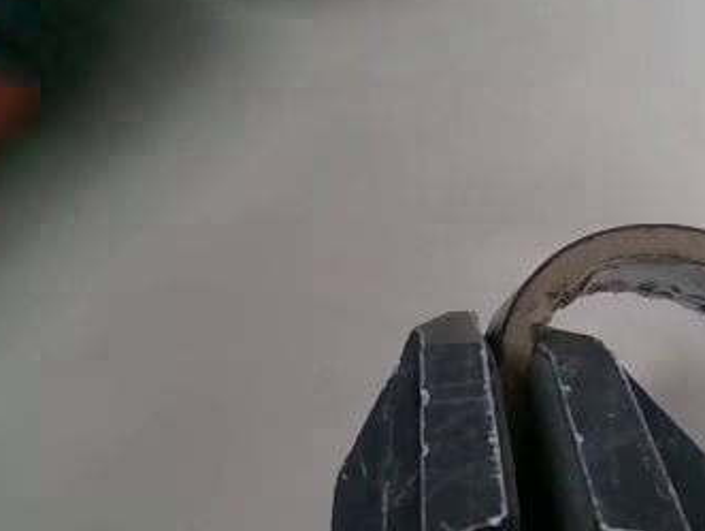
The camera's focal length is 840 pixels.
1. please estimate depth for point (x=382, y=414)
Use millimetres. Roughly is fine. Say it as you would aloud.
seventy-six millimetres
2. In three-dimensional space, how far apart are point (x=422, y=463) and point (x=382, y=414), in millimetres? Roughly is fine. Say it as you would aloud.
ten millimetres
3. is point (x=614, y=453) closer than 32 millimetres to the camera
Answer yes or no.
no
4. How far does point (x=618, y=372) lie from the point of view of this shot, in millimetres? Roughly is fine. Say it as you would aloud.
seventy-nine millimetres
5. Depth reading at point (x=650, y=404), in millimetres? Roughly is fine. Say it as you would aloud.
seventy-six millimetres
